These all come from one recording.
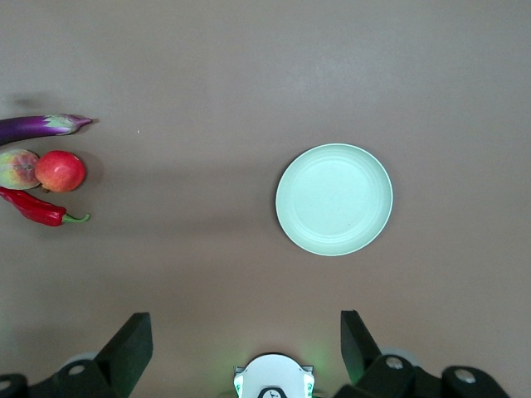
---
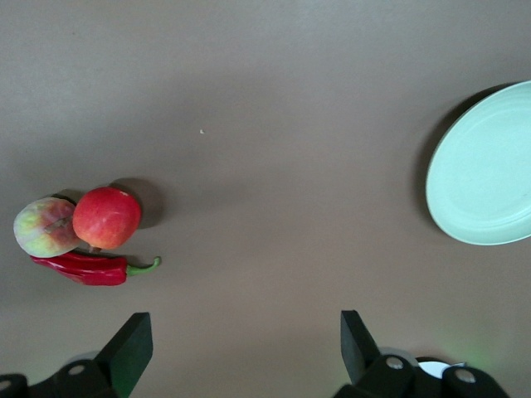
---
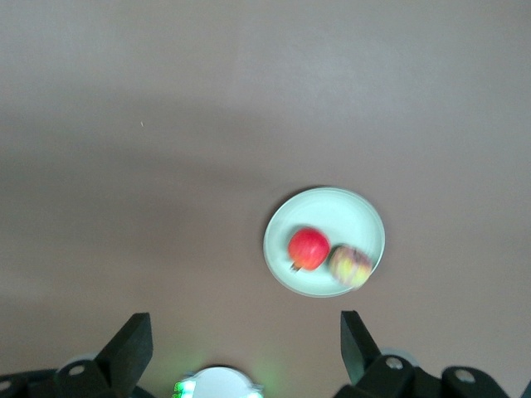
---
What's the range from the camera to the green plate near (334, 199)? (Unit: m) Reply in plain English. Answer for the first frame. I'd estimate 0.639 metres.
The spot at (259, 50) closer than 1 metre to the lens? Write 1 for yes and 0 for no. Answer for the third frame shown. 1
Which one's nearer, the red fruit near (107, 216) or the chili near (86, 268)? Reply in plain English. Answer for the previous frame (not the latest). That would be the red fruit.
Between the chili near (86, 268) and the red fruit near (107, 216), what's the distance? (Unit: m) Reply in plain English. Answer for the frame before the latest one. Straight line: 0.125 metres.
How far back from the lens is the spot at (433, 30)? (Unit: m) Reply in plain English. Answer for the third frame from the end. Close to 0.559 metres.
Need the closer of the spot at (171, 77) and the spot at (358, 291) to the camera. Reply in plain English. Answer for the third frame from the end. The spot at (171, 77) is closer.
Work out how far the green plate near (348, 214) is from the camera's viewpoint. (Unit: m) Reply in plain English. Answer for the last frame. Roughly 0.615 metres from the viewpoint.
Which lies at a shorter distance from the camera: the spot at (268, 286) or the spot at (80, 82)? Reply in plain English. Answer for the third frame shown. The spot at (80, 82), it seems.
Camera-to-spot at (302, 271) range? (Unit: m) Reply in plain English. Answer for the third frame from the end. Somewhere near 0.687 metres.
